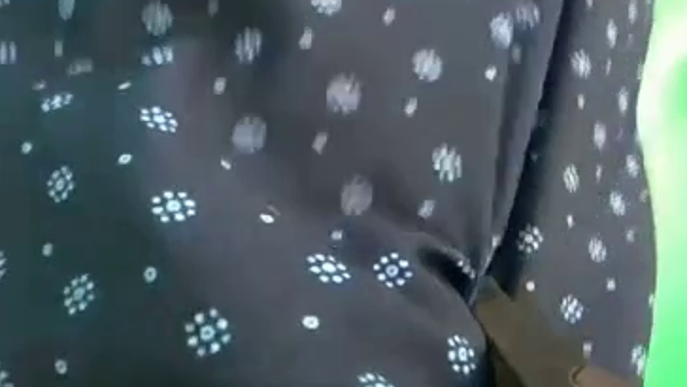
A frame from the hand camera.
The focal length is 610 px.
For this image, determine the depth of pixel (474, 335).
3.1 inches.
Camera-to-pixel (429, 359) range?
2.9 inches.
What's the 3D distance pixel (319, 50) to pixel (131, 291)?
1.9 inches.
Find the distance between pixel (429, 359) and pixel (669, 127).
9.3 inches.
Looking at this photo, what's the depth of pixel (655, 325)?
9.5 inches.
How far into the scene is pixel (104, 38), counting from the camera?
3.9 inches.
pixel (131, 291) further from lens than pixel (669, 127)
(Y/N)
N.
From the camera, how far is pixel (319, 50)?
3.9 inches.
